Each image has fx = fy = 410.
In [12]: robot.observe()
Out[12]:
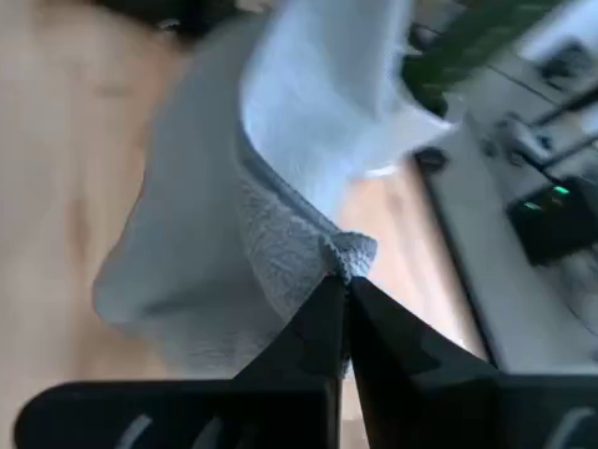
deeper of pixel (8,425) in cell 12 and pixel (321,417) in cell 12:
pixel (8,425) in cell 12
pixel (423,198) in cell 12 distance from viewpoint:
67 centimeters
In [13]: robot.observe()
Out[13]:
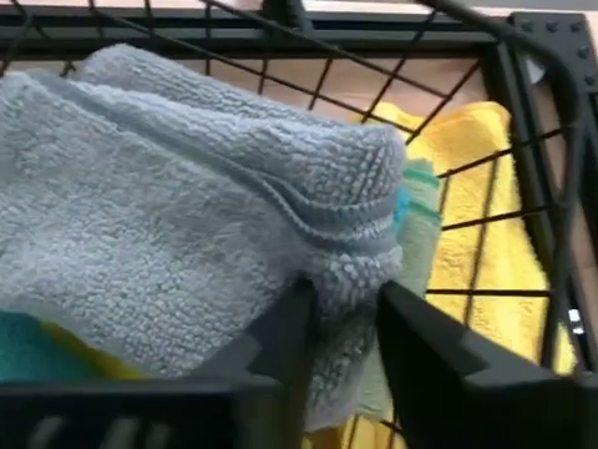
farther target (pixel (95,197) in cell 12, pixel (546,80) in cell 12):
pixel (546,80) in cell 12
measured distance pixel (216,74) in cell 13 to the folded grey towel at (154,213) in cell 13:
17 centimeters
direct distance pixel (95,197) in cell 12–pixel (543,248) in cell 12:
304 centimeters
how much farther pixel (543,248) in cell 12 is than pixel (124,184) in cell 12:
237 centimeters
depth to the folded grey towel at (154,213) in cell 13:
11 centimeters
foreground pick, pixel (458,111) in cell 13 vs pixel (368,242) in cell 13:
pixel (368,242) in cell 13
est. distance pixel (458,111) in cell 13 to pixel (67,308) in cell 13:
24 centimeters
